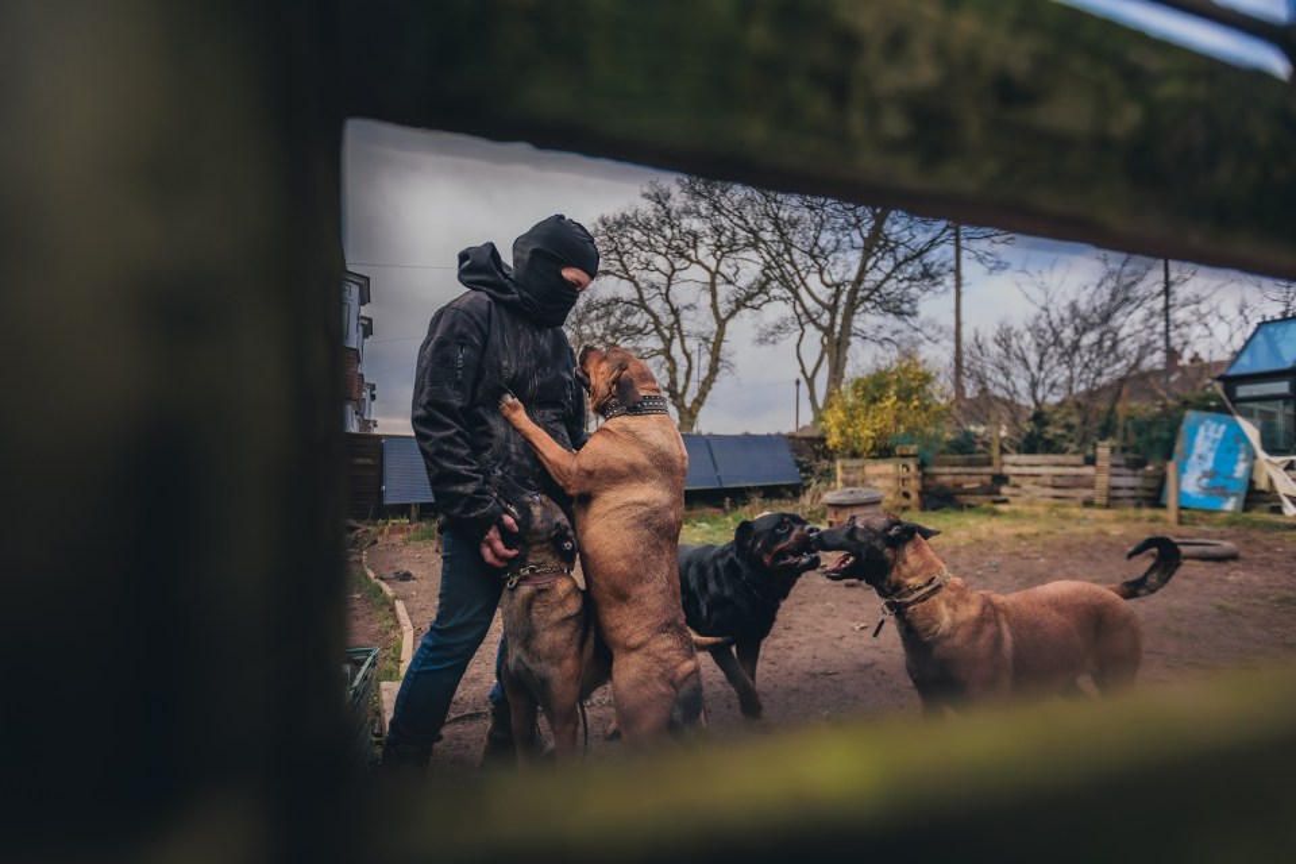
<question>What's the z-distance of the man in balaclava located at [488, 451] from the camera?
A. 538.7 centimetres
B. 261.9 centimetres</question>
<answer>B</answer>
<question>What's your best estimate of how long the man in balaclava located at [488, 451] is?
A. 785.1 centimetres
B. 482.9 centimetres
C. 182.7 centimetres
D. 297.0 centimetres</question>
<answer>C</answer>
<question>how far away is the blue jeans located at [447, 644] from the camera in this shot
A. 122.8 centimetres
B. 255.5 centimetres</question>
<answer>B</answer>
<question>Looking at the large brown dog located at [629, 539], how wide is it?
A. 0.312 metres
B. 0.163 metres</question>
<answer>A</answer>
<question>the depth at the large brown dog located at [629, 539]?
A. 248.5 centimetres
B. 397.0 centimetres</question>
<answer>A</answer>
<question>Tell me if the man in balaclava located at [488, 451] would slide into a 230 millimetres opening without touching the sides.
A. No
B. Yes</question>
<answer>A</answer>
